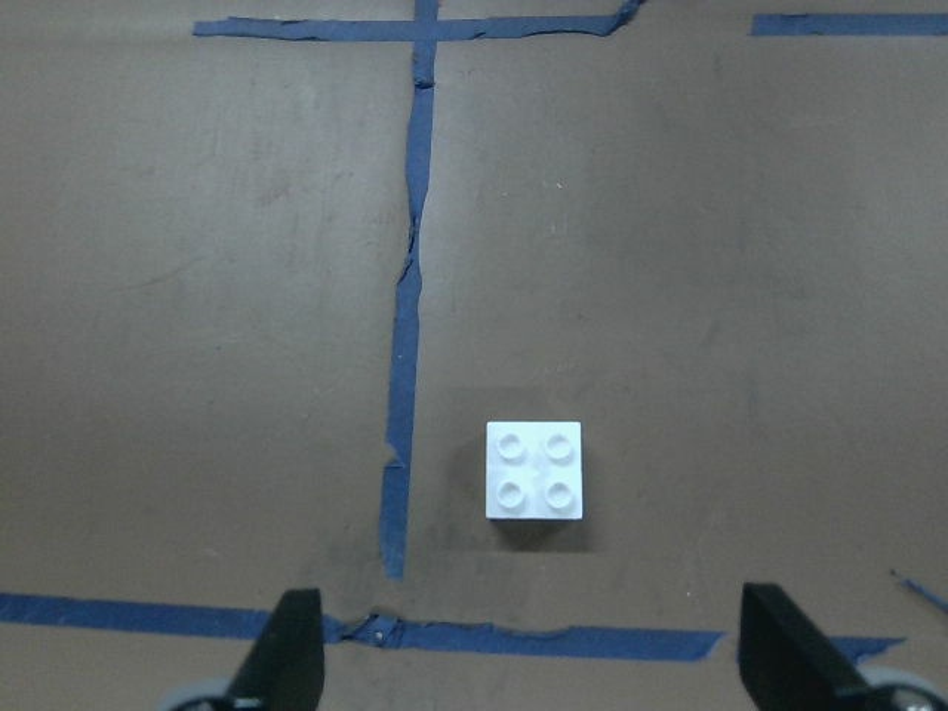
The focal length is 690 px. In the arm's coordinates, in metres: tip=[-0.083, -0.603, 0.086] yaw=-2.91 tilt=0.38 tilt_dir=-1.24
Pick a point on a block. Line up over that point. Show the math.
Block: pixel (535, 458)
Going straight down, the gripper lands at: (523, 583)
Gap right in the image ≈ 0.006 m
Gap up in the image ≈ 0.041 m
Image right, in the arm's axes = (cos(yaw), sin(yaw)) = (cos(-2.91), sin(-2.91)) = (-0.973, -0.230)
Image up, in the arm's axes = (-sin(yaw), cos(yaw)) = (0.230, -0.973)
Move = gap right × image right + gap up × image up = 0.006 × (-0.973, -0.230) + 0.041 × (0.230, -0.973) = (0.004, -0.041) m
Goal = tip + move = (-0.083, -0.603) + (0.004, -0.041) = (-0.079, -0.644) m
Distance to move = √(0.004² + (-0.041)²) = 0.041 m
Lined up already (within 0.02 m)? 0.041 ≥ 0.02, so no
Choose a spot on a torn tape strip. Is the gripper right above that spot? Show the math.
Torn tape strip: pixel (768, 25)
Going straight down, the gripper lands at: (523, 583)
Gap right in the image ≈ 0.108 m
Gap up in the image ≈ 0.215 m
Image right, in the arm's axes = (cos(yaw), sin(yaw)) = (cos(-2.91), sin(-2.91)) = (-0.973, -0.230)
Image up, in the arm's axes = (-sin(yaw), cos(yaw)) = (0.230, -0.973)
Move = gap right × image right + gap up × image up = 0.108 × (-0.973, -0.230) + 0.215 × (0.230, -0.973) = (-0.056, -0.234) m
Goal = tip + move = (-0.083, -0.603) + (-0.056, -0.234) = (-0.139, -0.837) m
Distance to move = √((-0.056)² + (-0.234)²) = 0.241 m
Lined up (within 0.02 m)? 0.241 ≥ 0.02, so no
